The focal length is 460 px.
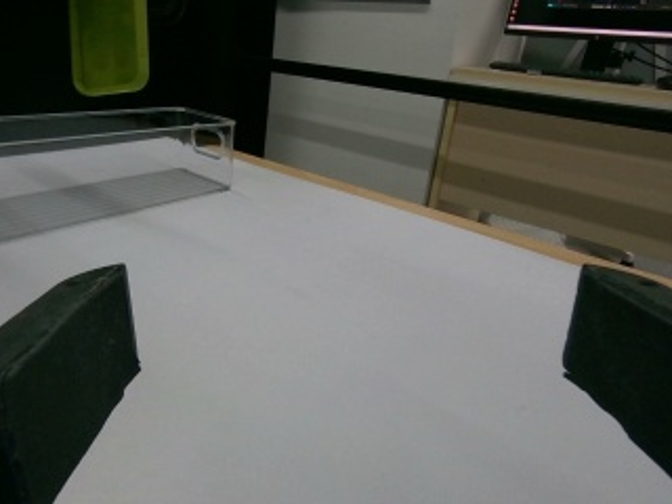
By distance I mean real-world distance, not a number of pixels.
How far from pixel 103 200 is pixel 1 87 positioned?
2.627 feet

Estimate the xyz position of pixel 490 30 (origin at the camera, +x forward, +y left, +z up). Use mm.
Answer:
(1587, -525, 757)

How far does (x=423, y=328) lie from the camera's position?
290 millimetres

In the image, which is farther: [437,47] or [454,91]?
[437,47]

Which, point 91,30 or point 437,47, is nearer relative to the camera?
point 91,30

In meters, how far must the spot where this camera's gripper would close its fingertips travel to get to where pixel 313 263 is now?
0.245

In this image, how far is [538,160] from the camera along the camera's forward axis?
4.593 ft

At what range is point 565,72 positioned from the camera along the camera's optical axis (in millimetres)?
1459

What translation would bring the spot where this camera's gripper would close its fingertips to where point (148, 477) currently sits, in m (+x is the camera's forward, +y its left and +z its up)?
(0.060, 0.075, -0.081)

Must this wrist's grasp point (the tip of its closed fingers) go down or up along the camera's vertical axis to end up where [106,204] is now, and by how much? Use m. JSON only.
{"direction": "up", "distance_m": 0.048}

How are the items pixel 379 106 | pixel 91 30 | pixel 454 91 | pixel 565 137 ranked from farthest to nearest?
1. pixel 379 106
2. pixel 565 137
3. pixel 454 91
4. pixel 91 30

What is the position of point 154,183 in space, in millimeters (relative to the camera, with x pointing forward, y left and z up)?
(421, 172, 64)

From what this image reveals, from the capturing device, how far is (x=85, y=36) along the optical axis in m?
0.381

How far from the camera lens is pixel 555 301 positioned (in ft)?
1.120

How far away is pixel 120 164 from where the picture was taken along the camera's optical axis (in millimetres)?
384

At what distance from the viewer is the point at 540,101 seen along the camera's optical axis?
1.038 meters

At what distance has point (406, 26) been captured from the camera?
145.5 cm

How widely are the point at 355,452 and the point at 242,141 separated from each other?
1.567 meters

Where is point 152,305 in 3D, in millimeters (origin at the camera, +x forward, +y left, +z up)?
(280, 115, -34)

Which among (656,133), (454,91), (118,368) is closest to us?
(118,368)

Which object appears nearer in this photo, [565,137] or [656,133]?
[656,133]

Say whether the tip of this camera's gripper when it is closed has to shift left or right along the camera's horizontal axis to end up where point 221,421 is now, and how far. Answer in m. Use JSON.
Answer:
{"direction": "left", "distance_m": 0.053}

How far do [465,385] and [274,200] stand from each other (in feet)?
0.981

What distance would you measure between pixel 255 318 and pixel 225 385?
0.202 feet

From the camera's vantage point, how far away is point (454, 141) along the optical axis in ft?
4.996

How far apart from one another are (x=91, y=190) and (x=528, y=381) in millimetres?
353

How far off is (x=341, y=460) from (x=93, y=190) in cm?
30.8
